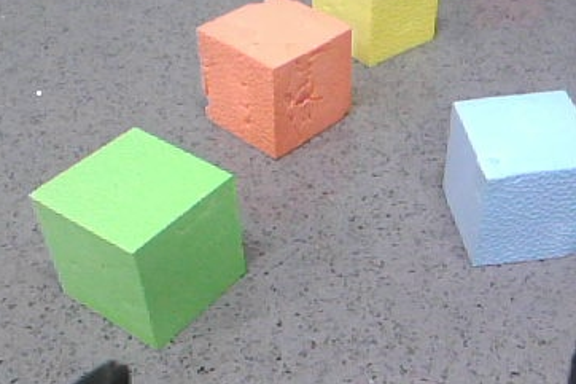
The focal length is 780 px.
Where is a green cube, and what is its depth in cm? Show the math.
Position in the image: (139, 220)
Endpoints: (82, 160), (210, 302)
Apparent size = √((210 - 82)² + (302 - 160)²) = 191 px
Real size ≈ 8.3 cm
Distance = focal length · real size / apparent size = 780 · 8.3 / 191 = 33.9 cm
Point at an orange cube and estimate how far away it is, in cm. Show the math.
Position in the image: (276, 58)
Endpoints: (202, 75), (350, 75)
Apparent size = 350 - 202 = 148 px
Real size ≈ 8.4 cm
Distance = focal length · real size / apparent size = 780 · 8.4 / 148 = 44.3 cm
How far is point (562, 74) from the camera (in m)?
0.517
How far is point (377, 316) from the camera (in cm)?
36.5
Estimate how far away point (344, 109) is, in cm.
46.9
